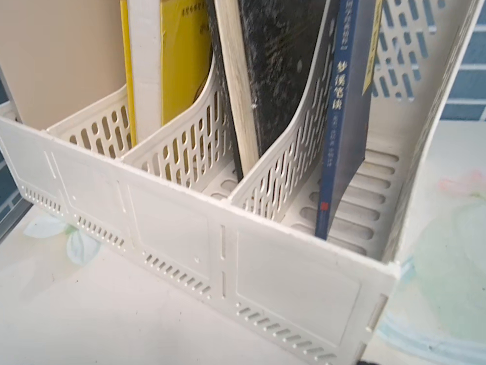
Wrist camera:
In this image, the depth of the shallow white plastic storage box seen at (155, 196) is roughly 0.195m.
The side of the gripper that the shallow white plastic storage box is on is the left.
